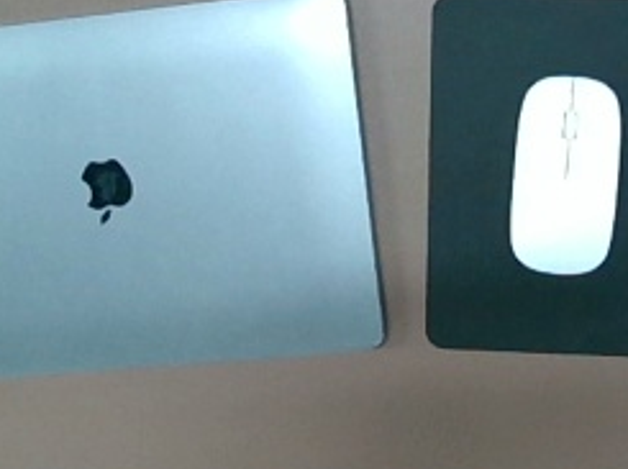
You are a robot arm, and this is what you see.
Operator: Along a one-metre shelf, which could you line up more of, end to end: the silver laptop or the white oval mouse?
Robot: the white oval mouse
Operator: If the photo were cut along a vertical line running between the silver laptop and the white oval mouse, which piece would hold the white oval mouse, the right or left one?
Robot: right
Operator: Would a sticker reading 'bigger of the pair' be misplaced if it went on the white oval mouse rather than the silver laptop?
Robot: yes
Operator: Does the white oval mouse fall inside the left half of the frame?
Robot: no
